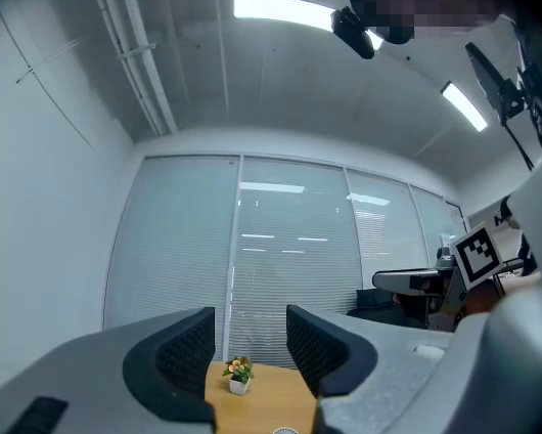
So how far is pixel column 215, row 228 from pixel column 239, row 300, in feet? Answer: 1.9
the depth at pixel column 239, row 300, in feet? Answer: 3.3
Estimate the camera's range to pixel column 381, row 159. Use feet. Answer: 6.3
